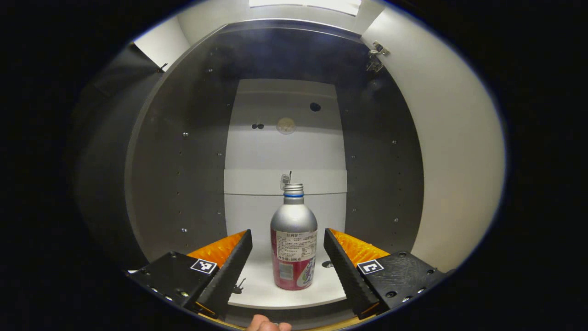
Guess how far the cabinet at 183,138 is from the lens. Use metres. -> 0.172 m
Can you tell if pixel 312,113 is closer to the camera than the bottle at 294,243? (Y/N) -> N
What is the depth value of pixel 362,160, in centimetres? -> 31.9 cm
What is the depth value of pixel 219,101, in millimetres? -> 286 mm
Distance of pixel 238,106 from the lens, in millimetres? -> 378 mm
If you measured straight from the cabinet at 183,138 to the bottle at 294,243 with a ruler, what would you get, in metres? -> 0.223 m
